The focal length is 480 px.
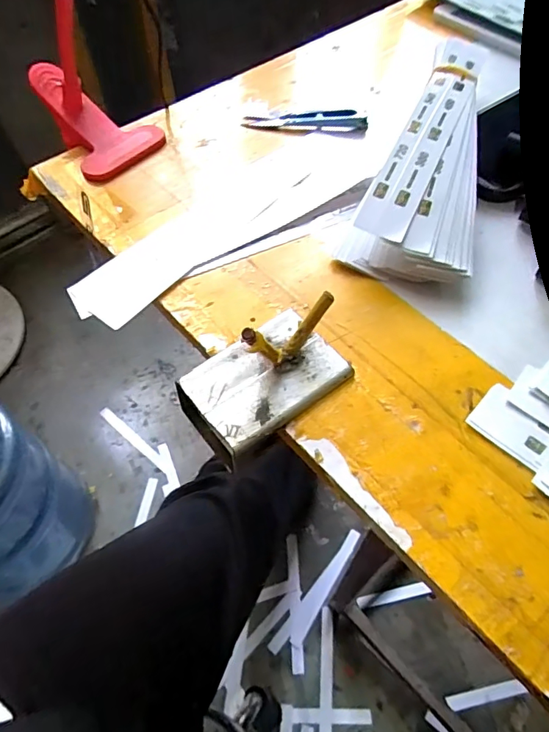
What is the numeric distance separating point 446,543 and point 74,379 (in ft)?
3.401

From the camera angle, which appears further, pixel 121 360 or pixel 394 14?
pixel 121 360

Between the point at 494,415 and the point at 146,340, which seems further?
the point at 146,340

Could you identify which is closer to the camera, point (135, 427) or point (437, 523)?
point (437, 523)

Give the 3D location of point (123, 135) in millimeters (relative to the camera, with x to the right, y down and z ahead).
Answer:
(-119, -183, 379)

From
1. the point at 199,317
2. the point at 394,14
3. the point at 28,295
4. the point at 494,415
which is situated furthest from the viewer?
the point at 28,295

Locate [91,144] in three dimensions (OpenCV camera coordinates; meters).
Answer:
(-0.143, -0.173, 0.374)

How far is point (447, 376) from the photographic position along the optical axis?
10.56 inches

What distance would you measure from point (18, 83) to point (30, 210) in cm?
30.8

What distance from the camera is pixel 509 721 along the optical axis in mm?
766

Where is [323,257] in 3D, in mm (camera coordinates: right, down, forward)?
(32, -71, 316)

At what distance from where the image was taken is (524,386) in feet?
0.855

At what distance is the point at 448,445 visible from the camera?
0.245 m

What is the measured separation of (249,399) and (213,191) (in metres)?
0.179

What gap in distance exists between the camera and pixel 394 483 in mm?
234

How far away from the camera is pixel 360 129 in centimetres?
39.0

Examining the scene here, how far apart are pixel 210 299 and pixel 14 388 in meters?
0.960

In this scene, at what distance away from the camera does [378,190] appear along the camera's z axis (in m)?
0.304

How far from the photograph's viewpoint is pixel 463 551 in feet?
0.713

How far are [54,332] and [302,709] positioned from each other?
946mm

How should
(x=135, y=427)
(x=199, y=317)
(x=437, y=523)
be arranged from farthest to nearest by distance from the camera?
(x=135, y=427), (x=199, y=317), (x=437, y=523)

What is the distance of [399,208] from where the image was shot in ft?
0.972

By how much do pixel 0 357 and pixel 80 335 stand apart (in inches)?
7.13
